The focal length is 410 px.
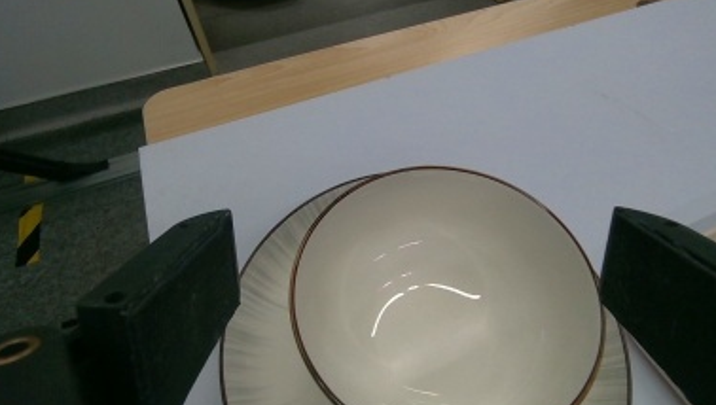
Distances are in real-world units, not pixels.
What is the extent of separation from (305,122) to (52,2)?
112.9 cm

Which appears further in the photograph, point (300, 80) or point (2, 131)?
point (2, 131)

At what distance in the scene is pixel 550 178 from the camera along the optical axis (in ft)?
0.90

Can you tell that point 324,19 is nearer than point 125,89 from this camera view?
No

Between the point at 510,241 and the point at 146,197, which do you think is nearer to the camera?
the point at 510,241

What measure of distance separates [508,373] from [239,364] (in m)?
0.13

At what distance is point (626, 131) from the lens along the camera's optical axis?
0.30m

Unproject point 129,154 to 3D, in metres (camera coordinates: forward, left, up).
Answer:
(1.239, 0.673, 0.143)

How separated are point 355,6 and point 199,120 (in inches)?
60.41

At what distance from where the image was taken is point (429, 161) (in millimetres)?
290

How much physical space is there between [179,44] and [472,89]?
120.3 centimetres

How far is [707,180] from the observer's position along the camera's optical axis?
0.878 ft

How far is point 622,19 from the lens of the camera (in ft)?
1.29

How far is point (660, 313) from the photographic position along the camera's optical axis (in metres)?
0.07

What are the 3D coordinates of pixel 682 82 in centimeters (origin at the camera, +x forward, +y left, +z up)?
(33.1, -27.3, 10.1)

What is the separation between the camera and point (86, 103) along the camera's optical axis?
1.35 metres

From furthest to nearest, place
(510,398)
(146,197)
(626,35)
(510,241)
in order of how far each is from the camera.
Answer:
(626,35), (146,197), (510,241), (510,398)

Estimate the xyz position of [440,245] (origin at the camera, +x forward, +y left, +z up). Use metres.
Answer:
(0.239, -0.048, -0.025)

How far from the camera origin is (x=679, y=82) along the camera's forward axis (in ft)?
1.09

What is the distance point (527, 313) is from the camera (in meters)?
0.21

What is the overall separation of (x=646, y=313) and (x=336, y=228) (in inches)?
6.66

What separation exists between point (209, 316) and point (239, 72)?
1.167 feet

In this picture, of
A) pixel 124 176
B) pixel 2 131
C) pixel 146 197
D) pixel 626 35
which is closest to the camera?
pixel 146 197
